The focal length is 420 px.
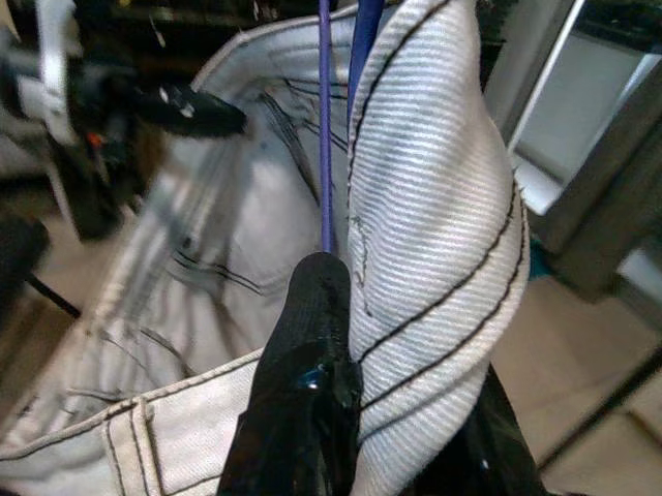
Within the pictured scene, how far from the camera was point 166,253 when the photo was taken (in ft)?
0.882

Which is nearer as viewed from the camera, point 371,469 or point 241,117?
point 371,469

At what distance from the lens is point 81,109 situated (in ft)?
0.868

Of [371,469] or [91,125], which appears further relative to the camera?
[91,125]

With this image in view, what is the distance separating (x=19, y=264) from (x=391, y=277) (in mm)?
1025

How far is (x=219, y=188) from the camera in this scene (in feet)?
0.867

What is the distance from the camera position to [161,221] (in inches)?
10.69

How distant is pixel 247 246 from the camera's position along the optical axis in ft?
0.849

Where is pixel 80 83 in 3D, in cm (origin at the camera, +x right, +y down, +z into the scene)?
(-15.7, -10.0, 26.2)

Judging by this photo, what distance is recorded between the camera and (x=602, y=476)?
882mm

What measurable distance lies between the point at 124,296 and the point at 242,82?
0.153 meters

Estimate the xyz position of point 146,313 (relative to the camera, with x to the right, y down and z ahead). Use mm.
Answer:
(-118, 46, 268)

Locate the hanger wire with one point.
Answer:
(326, 124)

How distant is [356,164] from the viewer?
6.3cm

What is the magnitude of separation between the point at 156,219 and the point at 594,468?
1.049 meters

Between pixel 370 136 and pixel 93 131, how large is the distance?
0.273 meters

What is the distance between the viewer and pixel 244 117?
0.248 metres
